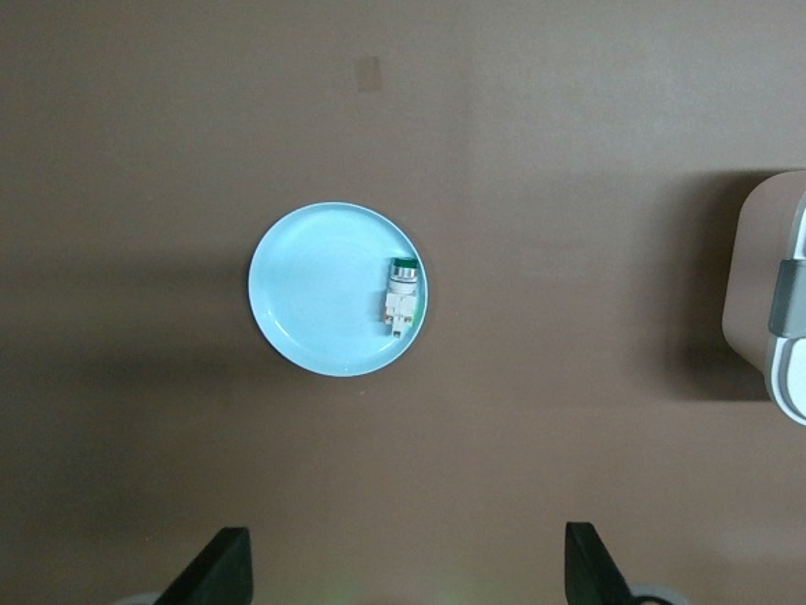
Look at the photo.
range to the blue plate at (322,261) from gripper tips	0.433 m
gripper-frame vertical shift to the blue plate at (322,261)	up by 0.104 m
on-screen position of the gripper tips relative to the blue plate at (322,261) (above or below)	below
